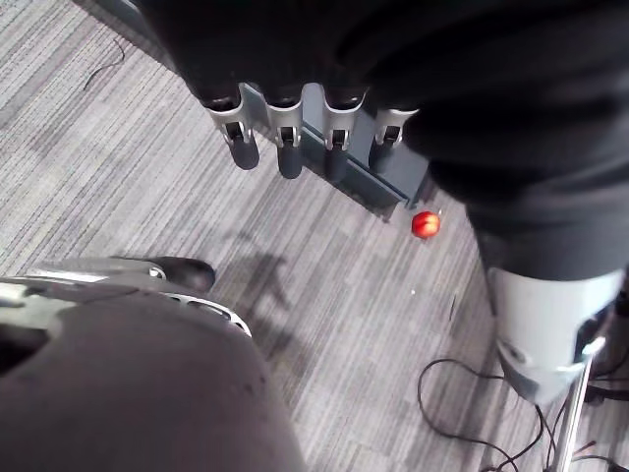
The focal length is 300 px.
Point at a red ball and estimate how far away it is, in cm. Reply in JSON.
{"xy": [427, 221], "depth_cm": 72.0}
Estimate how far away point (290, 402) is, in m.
0.621
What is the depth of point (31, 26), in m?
0.531
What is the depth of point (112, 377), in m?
0.104
